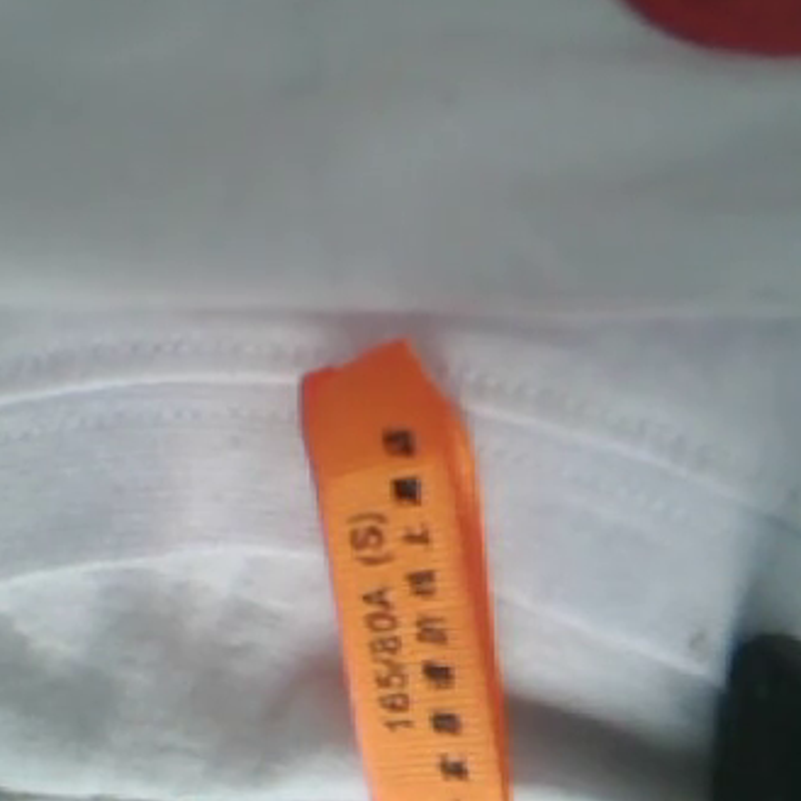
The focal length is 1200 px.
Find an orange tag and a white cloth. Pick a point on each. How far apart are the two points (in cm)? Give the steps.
Orange tag: pixel (390, 458), depth ≈ 10.4 cm
White cloth: pixel (381, 101), depth ≈ 10.8 cm
Offset in the image plane ≈ 3.2 cm
Depth offset = 10.8 − 10.4 = 0.4 cm
Distance = √(offset in the image plane² + depth offset²) = √(3.2² + 0.4²) = 3.2 cm
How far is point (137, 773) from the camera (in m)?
0.121
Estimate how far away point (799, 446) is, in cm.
11.0
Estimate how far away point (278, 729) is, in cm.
11.9
